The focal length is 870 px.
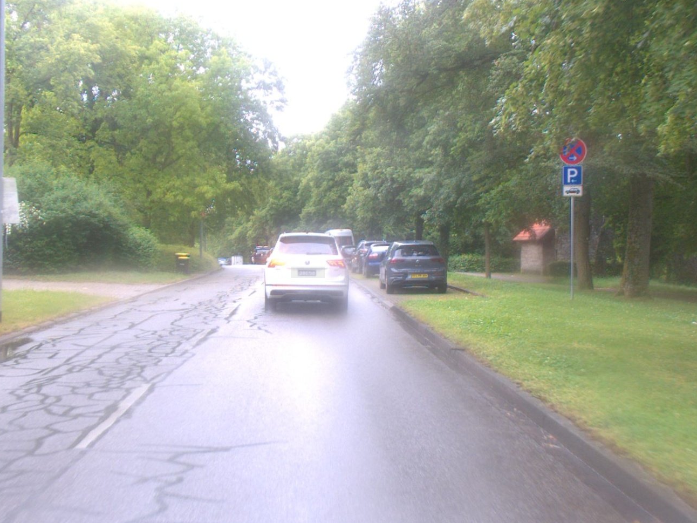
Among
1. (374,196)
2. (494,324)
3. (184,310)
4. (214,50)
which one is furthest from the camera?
(374,196)

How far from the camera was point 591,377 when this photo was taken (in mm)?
8946

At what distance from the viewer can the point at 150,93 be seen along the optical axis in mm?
42292

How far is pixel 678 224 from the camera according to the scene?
39691mm

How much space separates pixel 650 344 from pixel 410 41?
14131mm

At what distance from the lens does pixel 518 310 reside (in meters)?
17.5

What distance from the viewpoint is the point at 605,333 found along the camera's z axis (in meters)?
13.9

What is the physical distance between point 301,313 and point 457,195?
23810 mm

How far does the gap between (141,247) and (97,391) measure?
29463 millimetres

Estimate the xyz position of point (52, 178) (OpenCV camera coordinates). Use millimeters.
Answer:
(-11179, -2952, 32331)

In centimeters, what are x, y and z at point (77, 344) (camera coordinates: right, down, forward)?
(-434, 126, 1384)

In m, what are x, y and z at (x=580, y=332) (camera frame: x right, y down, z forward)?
(3.61, 1.05, 13.74)

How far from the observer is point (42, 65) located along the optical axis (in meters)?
37.5

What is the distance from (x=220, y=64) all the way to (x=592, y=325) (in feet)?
106

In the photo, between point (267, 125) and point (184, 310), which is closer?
point (184, 310)

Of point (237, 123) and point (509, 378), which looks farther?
point (237, 123)

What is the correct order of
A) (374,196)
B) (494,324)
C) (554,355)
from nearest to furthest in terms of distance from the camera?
(554,355) → (494,324) → (374,196)

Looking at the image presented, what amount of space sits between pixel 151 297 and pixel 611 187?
20.6 m

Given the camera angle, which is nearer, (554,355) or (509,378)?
(509,378)

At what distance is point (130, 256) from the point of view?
37.5 metres

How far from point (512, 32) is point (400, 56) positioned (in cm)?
1409

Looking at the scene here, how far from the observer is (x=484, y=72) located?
2647cm

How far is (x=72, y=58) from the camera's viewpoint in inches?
1461
